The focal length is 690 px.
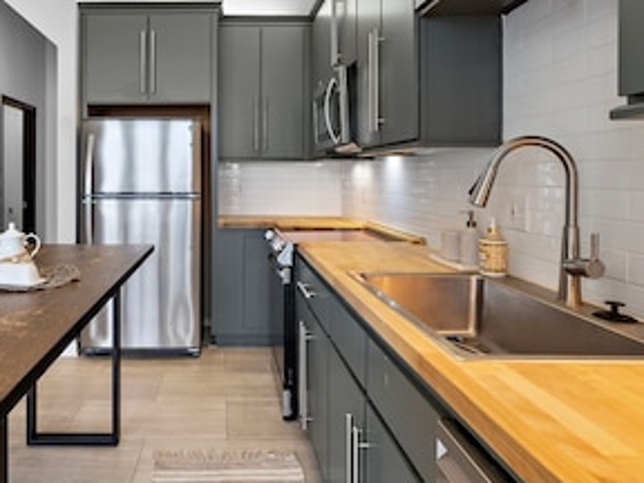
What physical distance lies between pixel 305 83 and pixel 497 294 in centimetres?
326

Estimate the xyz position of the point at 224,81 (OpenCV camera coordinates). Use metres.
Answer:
(-0.74, -1.21, 5.07)

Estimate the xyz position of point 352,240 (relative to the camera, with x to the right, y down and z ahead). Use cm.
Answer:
(14, -1, 372)

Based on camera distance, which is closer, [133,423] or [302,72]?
[133,423]

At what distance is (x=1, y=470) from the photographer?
1.29 m

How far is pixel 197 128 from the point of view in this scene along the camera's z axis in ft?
15.3

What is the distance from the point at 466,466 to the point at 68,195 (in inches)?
162

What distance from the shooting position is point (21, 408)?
3.79m

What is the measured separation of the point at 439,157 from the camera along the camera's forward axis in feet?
10.8

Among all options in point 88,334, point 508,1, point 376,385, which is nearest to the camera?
point 376,385

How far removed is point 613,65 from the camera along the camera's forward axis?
5.85ft

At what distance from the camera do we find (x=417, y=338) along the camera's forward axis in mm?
1458

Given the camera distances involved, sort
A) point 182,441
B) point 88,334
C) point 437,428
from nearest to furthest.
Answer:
point 437,428 → point 182,441 → point 88,334

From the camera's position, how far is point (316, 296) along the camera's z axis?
274 cm

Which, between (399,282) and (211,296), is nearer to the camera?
(399,282)

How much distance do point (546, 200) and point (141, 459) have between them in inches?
80.8

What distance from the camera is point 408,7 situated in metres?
2.44

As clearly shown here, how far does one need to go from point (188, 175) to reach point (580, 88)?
3141mm

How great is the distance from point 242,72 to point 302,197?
110 cm

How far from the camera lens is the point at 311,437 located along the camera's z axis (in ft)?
10.3

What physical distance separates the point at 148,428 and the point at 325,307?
4.93 feet

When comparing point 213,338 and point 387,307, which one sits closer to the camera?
point 387,307

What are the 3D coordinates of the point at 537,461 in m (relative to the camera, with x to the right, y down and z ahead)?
(0.24, 0.25, 0.86)
